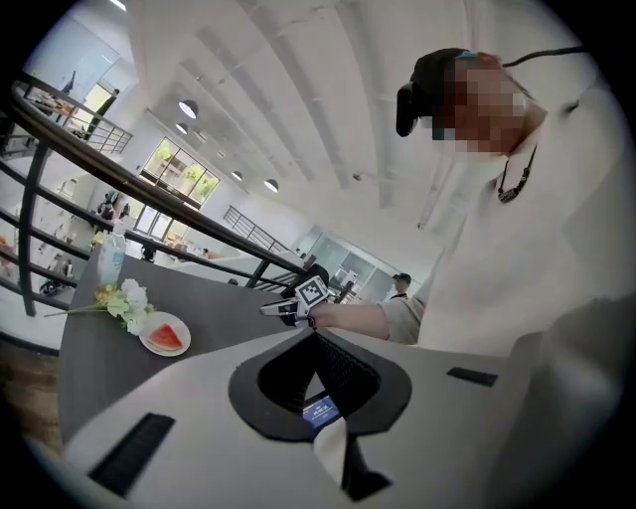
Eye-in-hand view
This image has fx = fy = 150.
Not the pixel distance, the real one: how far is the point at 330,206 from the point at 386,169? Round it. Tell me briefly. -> Between the point at 330,206 and the point at 386,169, the distance is 2.2 metres.
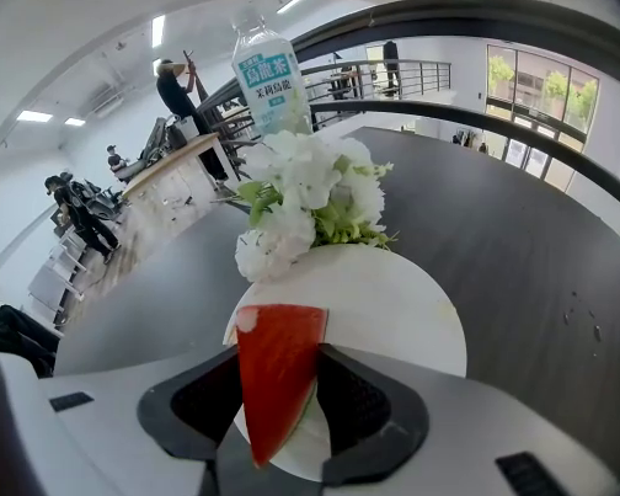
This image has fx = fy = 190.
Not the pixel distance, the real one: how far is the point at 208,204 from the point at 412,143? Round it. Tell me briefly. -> Between the point at 208,204 and the point at 412,143, the distance is 2.4 metres.
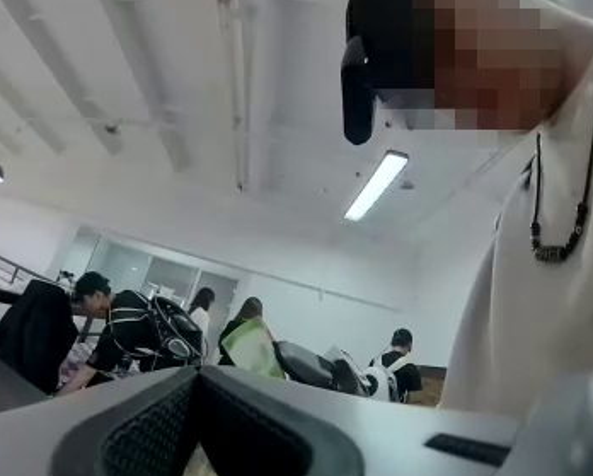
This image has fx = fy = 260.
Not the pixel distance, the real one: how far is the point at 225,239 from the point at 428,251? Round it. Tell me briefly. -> Between the point at 225,239 and the point at 428,251, the distance is 3.0 metres.
